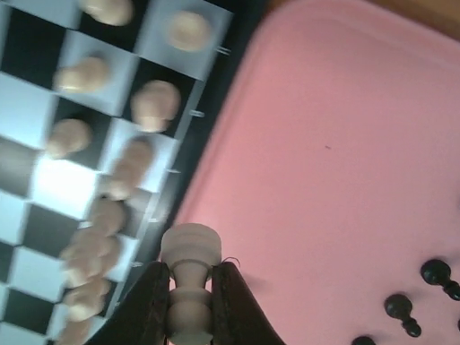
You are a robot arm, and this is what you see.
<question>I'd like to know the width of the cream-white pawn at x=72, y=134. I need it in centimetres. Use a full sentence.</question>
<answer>The width of the cream-white pawn at x=72, y=134 is 2.3 centimetres.</answer>
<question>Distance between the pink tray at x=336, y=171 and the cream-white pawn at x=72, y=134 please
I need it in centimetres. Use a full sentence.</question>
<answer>distance from the pink tray at x=336, y=171 to the cream-white pawn at x=72, y=134 is roughly 14.0 centimetres</answer>
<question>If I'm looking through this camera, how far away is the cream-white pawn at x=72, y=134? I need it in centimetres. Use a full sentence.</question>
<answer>In this image, the depth of the cream-white pawn at x=72, y=134 is roughly 17.3 centimetres.</answer>
